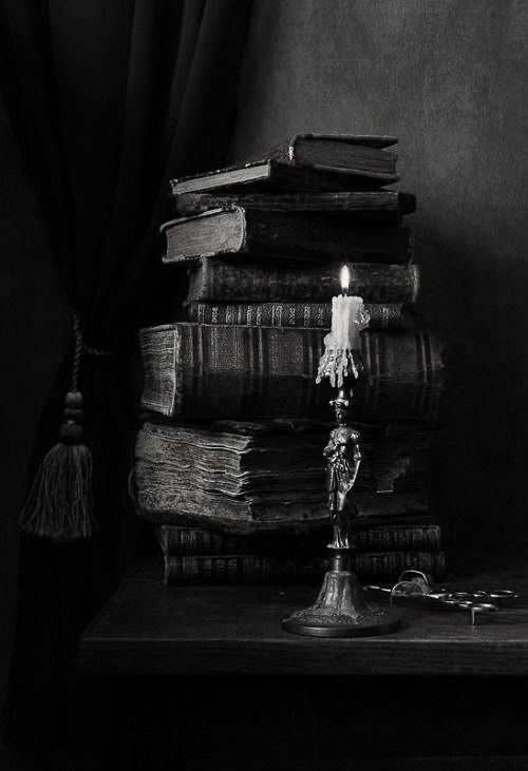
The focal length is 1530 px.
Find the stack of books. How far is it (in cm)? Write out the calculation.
Location: (269, 371)
Edge pixels: (269, 580), (310, 134)
Size in pixels = sqrt((310 - 269)^2 + (580 - 134)^2) = 448 px
Physical size: about 41.0 cm
Distance from the camera = focal length * physical size / size in pixels = 1530 * 41.0 / 448 = 140.0 cm
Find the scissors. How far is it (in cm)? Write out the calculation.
Location: (444, 595)
Edge pixels: (363, 586), (517, 598)
Size in pixels = sqrt((517 - 363)^2 + (598 - 586)^2) = 154 px
Physical size: about 13.3 cm
Distance from the camera = focal length * physical size / size in pixels = 1530 * 13.3 / 154 = 132.1 cm
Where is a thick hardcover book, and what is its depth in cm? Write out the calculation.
Location: (283, 373)
Edge pixels: (144, 367), (441, 378)
Size in pixels = sqrt((441 - 144)^2 + (378 - 367)^2) = 297 px
Physical size: about 26.8 cm
Distance from the camera = focal length * physical size / size in pixels = 1530 * 26.8 / 297 = 138.1 cm
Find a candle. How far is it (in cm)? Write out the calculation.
Location: (342, 335)
Edge pixels: (335, 385), (345, 265)
Size in pixels = sqrt((345 - 335)^2 + (385 - 265)^2) = 120 px
Physical size: about 9.7 cm
Distance from the camera = focal length * physical size / size in pixels = 1530 * 9.7 / 120 = 123.7 cm
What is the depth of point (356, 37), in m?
1.663
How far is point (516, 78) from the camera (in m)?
1.665
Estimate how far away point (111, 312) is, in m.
1.571
